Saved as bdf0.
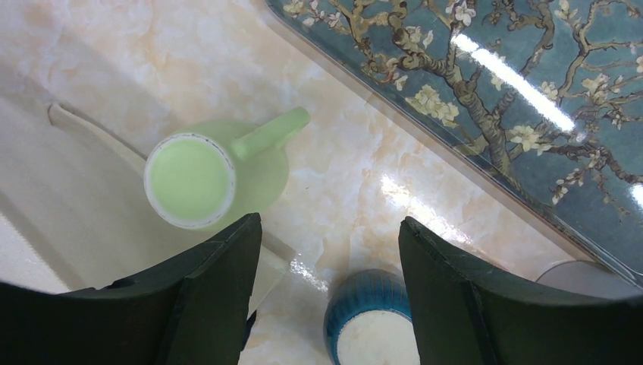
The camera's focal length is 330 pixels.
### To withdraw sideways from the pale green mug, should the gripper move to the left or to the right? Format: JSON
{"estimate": "right"}

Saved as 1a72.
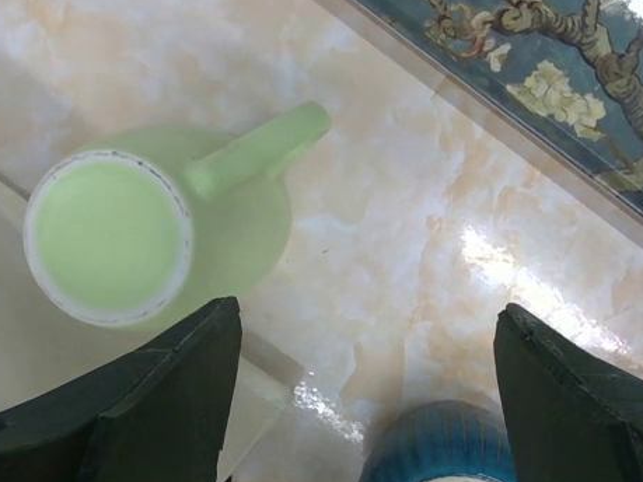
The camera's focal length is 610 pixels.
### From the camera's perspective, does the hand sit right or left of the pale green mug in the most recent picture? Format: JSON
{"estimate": "right"}

